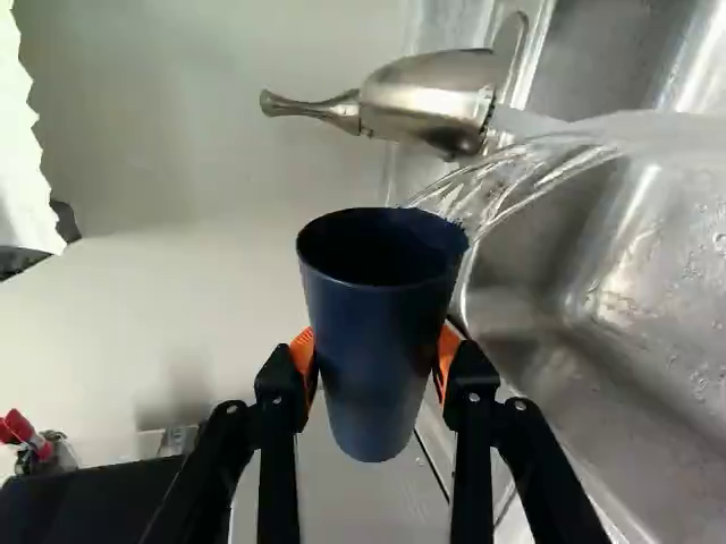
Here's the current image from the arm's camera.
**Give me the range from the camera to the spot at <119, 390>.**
roughly 47.9 cm

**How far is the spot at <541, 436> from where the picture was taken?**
roughly 10.6 cm

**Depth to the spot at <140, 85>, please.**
roughly 31.7 cm

